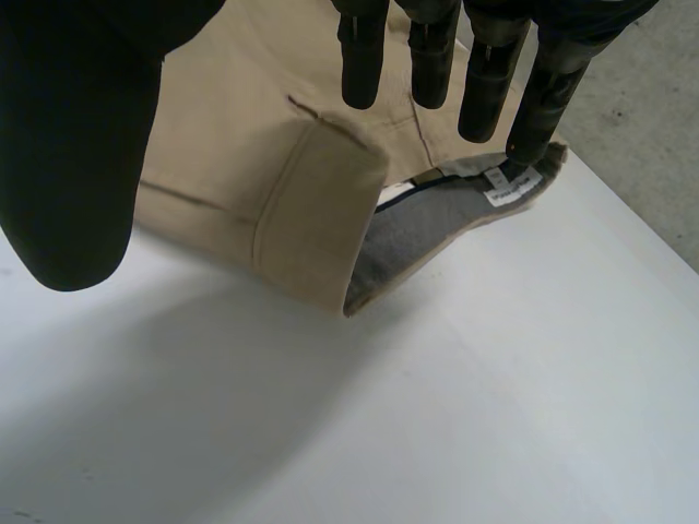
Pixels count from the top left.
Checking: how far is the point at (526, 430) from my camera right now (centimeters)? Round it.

23

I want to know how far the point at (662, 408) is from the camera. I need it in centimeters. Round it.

32

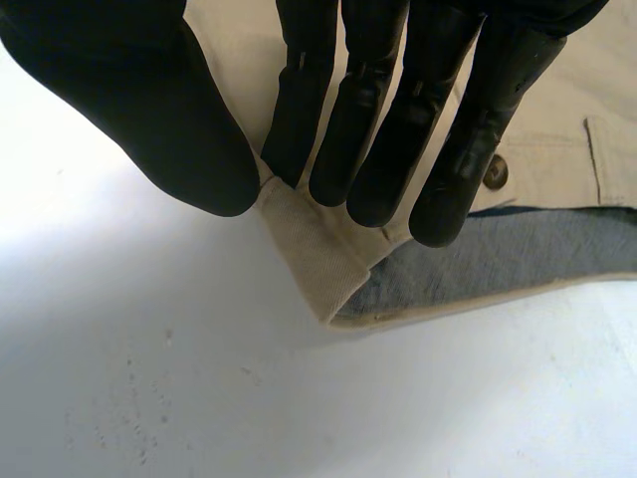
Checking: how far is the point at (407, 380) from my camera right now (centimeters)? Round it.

16

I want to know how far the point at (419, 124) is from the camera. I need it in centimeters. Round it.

12

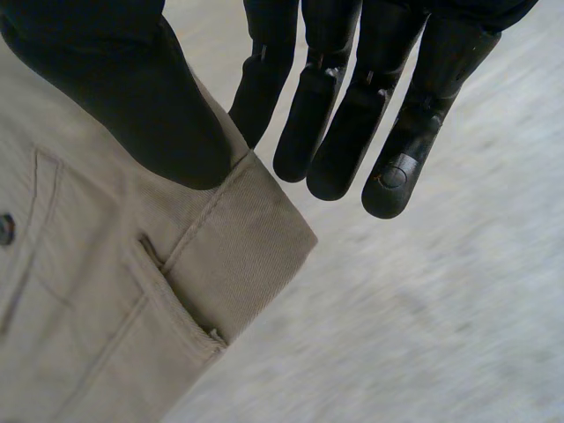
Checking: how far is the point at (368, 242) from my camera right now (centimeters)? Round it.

51

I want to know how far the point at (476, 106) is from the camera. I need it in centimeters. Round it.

57

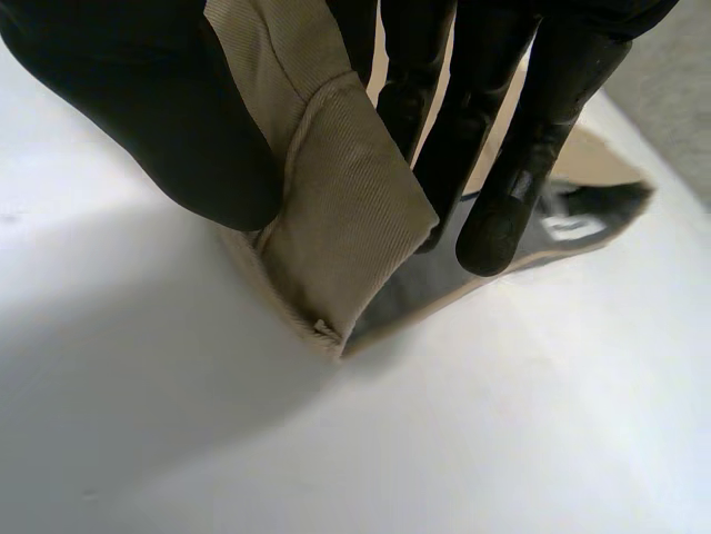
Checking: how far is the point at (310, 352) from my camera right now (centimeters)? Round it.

14

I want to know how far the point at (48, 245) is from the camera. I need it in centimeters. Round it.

12

